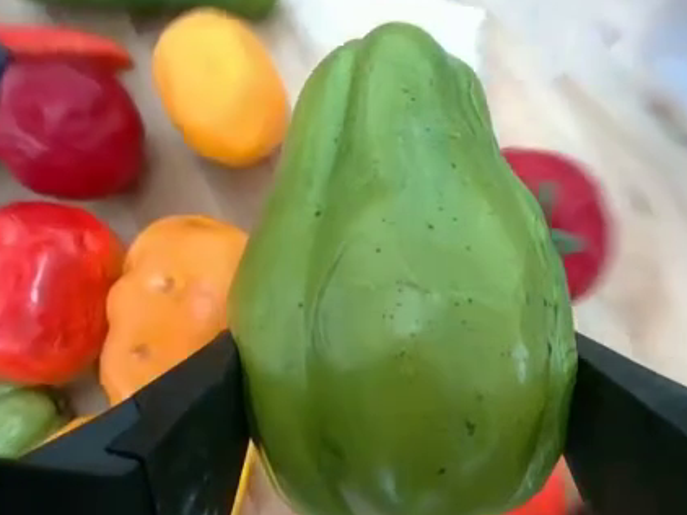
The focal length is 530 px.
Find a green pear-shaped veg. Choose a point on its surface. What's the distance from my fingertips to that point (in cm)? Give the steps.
Where the fingertips would meet: pixel (400, 354), depth ≈ 10.9 cm
Green pear-shaped veg: pixel (402, 277), depth ≈ 8.6 cm
Ahead = object depth - fingertip depth = 8.6 - 10.9 = -2.3 cm
Right of the fingertips ≈ -0.2 cm
Down from the fingertips ≈ -1.6 cm
Total distance = √(ahead² + right² + down²) = √((-2.3)² + (-0.2)² + (-1.6)²) = 2.8 cm
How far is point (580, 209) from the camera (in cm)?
18.4
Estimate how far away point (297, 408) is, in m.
0.088
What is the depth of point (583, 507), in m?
0.190
